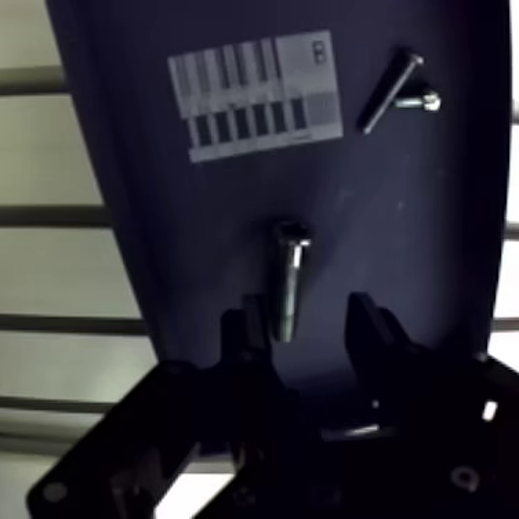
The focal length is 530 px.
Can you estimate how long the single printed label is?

0.051 meters.

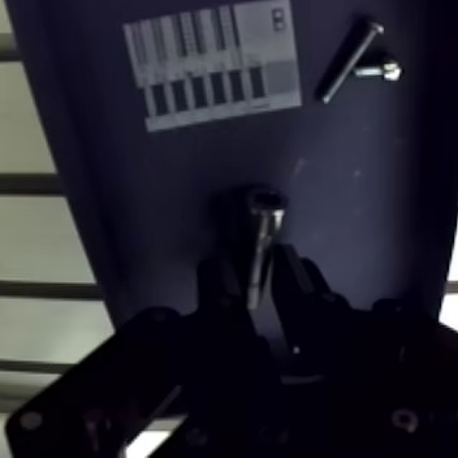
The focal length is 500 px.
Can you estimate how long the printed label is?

0.051 meters.

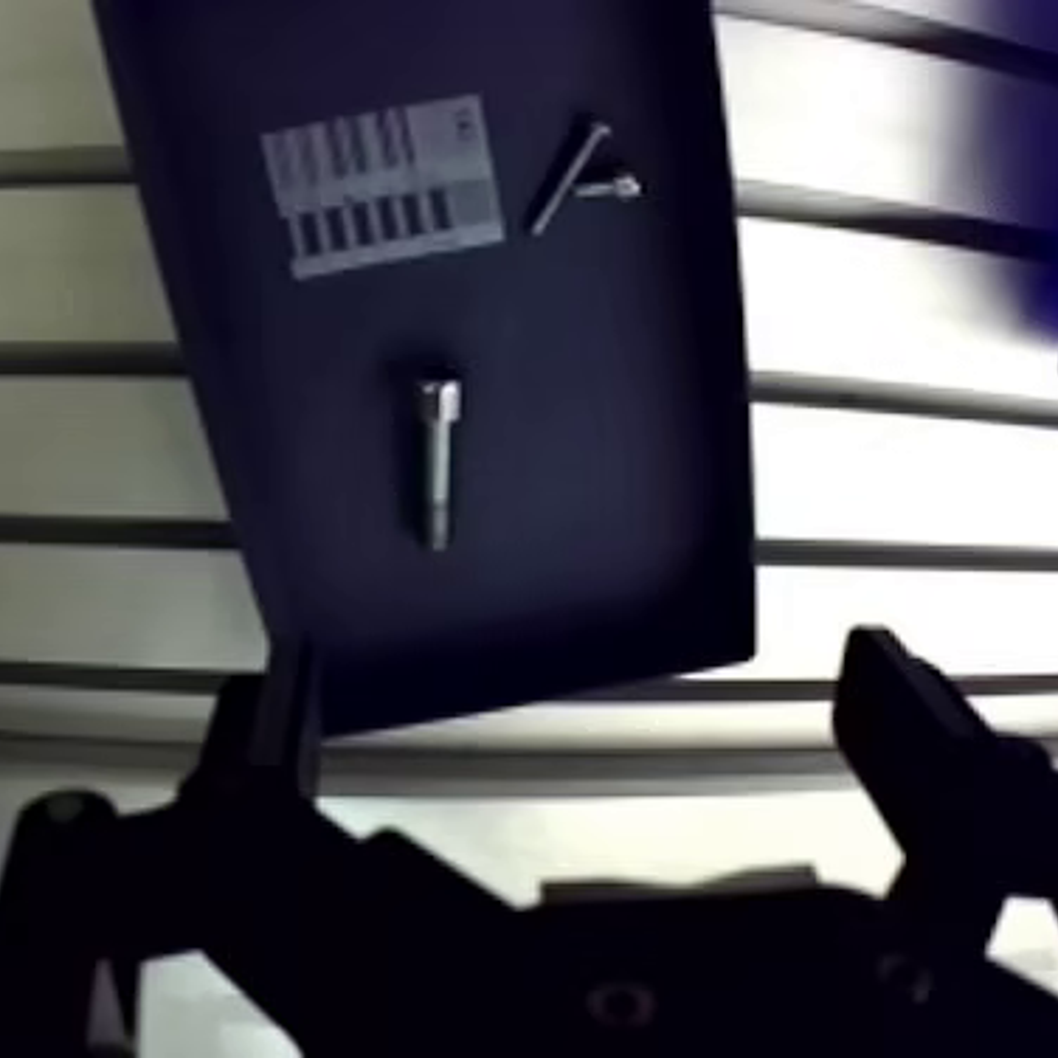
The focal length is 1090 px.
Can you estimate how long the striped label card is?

0.051 meters.

